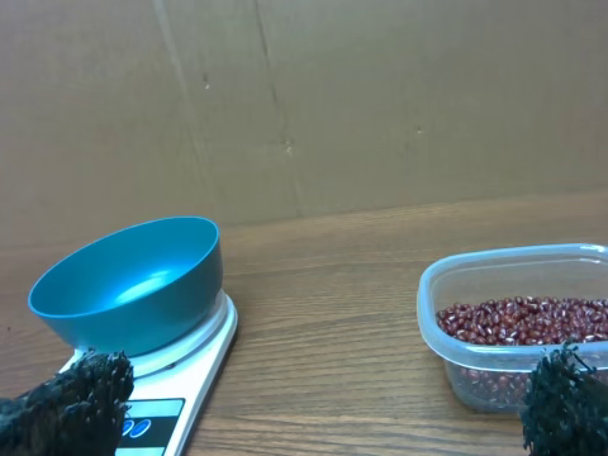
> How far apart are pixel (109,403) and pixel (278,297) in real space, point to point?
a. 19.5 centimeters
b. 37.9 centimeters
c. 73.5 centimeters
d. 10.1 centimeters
b
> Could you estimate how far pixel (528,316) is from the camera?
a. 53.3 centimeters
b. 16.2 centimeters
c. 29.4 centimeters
c
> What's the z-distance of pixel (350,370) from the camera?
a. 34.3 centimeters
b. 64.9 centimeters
a
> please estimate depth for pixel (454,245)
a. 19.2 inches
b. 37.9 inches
a
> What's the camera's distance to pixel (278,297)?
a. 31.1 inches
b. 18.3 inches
b
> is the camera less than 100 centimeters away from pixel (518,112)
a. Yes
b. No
a
